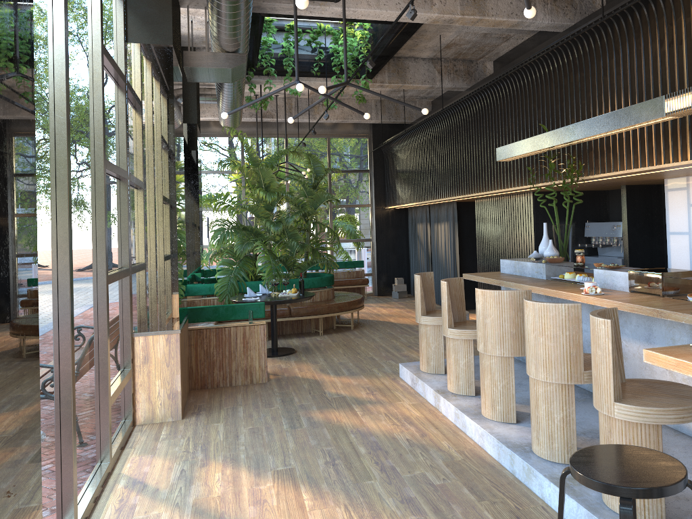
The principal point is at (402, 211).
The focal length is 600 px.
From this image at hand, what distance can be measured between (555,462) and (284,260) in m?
6.54

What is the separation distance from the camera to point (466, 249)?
1125cm

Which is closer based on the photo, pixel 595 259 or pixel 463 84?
pixel 595 259

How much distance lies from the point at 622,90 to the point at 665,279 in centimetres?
219

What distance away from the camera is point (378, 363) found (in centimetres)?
710

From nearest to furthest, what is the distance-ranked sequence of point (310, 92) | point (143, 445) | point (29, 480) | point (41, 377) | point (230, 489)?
point (29, 480)
point (41, 377)
point (230, 489)
point (143, 445)
point (310, 92)

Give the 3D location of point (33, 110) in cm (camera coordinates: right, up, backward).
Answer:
(-90, 24, -145)

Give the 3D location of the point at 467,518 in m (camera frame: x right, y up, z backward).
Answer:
(0.36, -1.68, -3.29)

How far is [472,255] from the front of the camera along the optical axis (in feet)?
37.0

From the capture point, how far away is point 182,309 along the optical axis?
5540 millimetres

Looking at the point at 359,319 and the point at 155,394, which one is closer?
the point at 155,394

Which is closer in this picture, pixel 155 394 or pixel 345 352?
pixel 155 394

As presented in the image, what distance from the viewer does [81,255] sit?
370 centimetres

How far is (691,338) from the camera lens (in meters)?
3.98

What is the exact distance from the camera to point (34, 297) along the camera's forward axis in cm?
143

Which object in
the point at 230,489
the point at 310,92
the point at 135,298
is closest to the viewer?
the point at 230,489

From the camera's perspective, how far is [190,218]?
29.7 feet

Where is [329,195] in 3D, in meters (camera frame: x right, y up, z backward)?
(-1.20, 0.26, -9.76)

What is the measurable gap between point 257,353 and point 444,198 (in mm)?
4817

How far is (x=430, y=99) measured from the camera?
1357 cm

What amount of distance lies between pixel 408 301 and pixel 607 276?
26.8ft

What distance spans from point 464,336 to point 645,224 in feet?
11.8

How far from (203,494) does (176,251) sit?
7.21 ft
